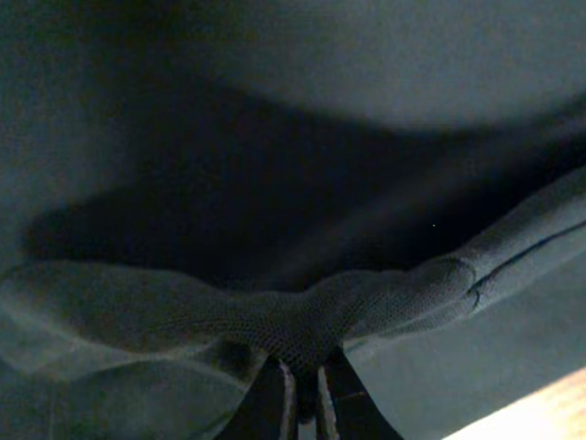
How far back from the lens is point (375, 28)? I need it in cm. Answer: Approx. 17.9 centimetres.
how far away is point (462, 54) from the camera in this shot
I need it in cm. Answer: Approx. 18.3 centimetres.
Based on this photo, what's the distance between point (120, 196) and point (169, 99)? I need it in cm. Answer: Approx. 4.8 centimetres.
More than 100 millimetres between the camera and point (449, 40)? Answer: Yes.
